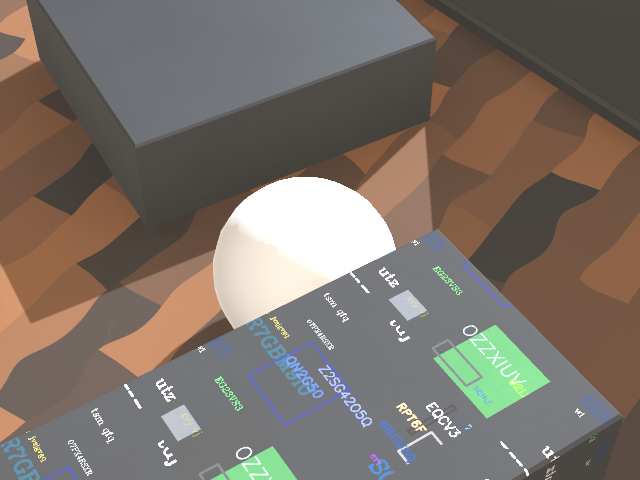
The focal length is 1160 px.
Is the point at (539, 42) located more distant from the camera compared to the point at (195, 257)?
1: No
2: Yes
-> 2
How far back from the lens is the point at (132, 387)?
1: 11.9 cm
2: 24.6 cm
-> 2
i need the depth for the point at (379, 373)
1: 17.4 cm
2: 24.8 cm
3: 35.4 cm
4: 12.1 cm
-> 2
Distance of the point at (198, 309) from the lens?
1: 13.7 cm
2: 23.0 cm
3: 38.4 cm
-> 3
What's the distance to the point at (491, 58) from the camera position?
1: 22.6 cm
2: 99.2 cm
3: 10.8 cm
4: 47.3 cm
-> 4
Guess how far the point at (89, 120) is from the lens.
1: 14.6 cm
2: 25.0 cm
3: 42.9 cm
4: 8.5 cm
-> 3
